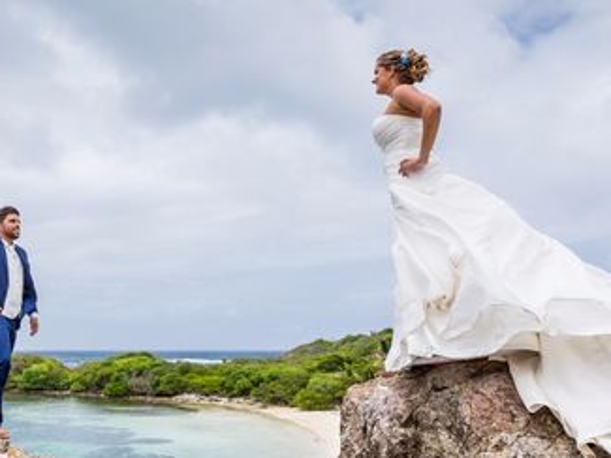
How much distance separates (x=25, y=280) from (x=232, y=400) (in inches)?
2011

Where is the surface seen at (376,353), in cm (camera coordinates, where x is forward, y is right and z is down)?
(6040, 553, 1021)

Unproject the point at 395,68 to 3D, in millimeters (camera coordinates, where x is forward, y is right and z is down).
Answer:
(6909, 829, -1531)

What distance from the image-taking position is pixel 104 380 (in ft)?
217

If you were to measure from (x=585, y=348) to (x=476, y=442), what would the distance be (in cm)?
112

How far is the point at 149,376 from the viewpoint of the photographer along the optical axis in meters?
64.6

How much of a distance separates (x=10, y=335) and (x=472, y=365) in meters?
4.88

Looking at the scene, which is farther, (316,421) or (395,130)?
(316,421)

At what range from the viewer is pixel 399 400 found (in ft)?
22.4

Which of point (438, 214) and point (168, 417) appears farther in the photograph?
point (168, 417)

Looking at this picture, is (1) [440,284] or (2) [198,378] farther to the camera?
(2) [198,378]

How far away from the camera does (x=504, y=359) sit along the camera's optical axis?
634 centimetres

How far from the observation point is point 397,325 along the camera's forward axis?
272 inches

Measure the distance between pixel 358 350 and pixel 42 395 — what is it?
2987 centimetres

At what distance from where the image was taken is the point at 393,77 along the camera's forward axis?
22.7 feet

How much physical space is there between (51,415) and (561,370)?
47898mm

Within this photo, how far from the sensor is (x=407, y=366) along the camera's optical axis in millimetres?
6961

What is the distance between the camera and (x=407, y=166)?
22.8 ft

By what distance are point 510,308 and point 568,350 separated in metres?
0.52

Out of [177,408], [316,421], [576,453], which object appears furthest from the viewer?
[177,408]

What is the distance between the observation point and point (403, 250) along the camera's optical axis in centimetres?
690

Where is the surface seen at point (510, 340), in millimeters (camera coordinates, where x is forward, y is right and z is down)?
(5967, 1567, 872)

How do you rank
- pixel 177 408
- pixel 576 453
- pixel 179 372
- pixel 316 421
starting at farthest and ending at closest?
pixel 179 372 → pixel 177 408 → pixel 316 421 → pixel 576 453
